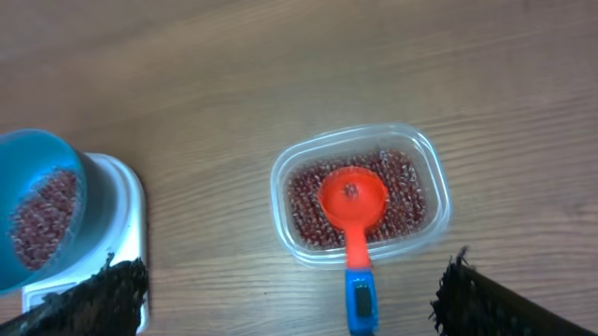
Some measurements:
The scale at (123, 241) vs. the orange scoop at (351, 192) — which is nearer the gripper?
Nearer: the orange scoop
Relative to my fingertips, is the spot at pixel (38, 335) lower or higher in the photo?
In the photo, the spot at pixel (38, 335) appears lower than the fingertips.
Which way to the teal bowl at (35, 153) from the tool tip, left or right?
Left, judging by the image.
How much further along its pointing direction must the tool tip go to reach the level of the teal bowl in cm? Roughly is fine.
26 centimeters or so.
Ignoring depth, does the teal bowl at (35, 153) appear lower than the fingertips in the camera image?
No.
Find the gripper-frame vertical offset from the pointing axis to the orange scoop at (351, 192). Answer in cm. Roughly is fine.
Go 9 centimeters down.
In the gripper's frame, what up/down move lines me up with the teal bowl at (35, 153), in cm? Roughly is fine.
It's 6 centimeters down in the gripper's frame.
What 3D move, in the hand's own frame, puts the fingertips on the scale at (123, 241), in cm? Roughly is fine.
Move 21 centimeters left, 16 centimeters down and 22 centimeters forward.
